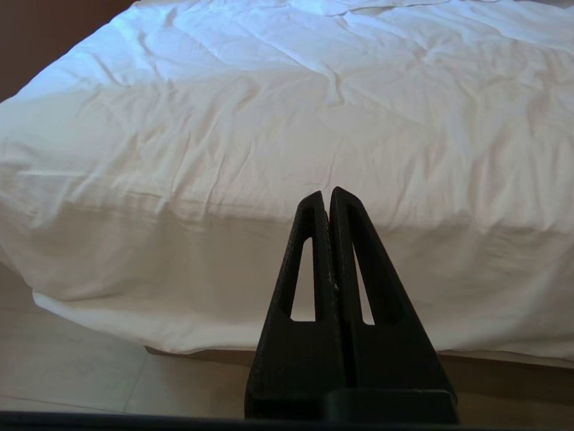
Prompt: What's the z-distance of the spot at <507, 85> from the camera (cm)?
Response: 56.8 centimetres.

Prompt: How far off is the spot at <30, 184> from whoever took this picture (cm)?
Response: It's about 50.3 centimetres away.

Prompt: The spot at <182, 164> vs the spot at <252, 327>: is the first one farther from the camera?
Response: No

